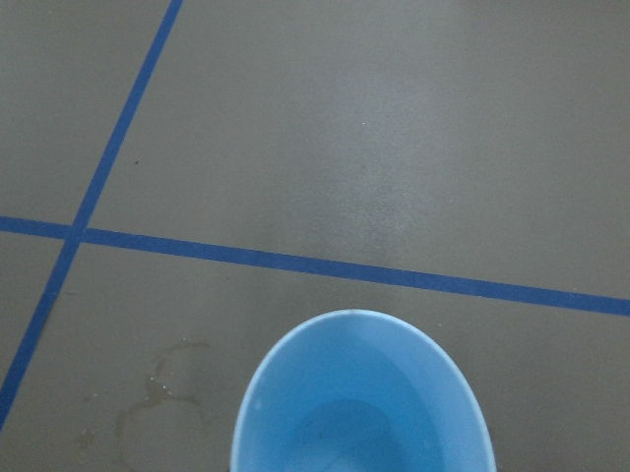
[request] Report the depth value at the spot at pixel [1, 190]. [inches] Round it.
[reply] about 12 inches
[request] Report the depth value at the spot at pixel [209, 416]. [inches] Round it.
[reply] about 9 inches
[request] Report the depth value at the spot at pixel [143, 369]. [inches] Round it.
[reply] about 10 inches
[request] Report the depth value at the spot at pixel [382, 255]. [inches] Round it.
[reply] about 11 inches
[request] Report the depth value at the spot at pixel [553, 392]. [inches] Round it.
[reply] about 10 inches
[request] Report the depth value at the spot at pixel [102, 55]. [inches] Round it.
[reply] about 14 inches
